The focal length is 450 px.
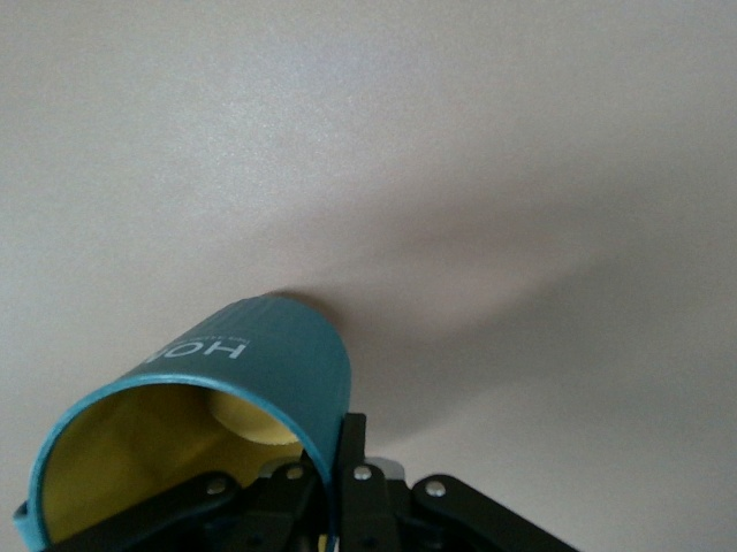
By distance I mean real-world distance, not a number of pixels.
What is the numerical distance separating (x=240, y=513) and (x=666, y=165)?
0.217 metres

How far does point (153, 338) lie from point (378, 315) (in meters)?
0.117

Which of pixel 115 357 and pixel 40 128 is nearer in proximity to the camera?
pixel 40 128

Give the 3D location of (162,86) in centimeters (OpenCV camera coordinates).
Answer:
(-9.4, -8.6, 19.9)

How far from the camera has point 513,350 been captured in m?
0.221

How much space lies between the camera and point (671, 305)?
21.3 cm

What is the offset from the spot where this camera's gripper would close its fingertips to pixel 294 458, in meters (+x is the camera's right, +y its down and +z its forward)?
(-0.024, 0.021, 0.035)

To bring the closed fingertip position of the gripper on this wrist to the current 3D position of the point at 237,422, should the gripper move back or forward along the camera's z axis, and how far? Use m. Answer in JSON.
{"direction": "forward", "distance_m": 0.043}

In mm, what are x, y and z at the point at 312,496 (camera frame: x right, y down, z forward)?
(-15, 56, 114)

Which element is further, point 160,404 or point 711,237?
point 711,237

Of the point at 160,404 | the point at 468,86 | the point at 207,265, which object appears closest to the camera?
the point at 160,404

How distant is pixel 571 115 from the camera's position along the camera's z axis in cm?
19.5

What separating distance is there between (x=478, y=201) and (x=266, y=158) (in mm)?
100

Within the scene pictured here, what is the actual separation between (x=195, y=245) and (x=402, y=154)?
4.26 inches

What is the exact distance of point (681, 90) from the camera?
19.1cm

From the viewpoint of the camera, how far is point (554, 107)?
0.637ft

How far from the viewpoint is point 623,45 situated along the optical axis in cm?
18.8

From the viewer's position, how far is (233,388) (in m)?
0.111

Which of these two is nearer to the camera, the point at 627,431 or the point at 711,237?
the point at 711,237

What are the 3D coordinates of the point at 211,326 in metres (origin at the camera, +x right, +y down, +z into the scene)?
(-0.055, 0.017, 0.153)

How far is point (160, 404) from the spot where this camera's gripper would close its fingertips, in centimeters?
7.3

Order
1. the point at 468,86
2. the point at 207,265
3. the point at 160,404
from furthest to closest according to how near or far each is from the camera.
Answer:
1. the point at 207,265
2. the point at 468,86
3. the point at 160,404

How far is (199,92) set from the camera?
19.9cm

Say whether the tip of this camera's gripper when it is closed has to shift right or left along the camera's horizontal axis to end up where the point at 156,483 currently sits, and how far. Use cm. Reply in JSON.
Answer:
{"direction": "left", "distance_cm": 6.7}

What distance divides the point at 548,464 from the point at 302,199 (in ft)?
0.617

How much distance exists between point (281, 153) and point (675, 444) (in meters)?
0.248

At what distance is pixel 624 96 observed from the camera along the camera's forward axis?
0.631 feet
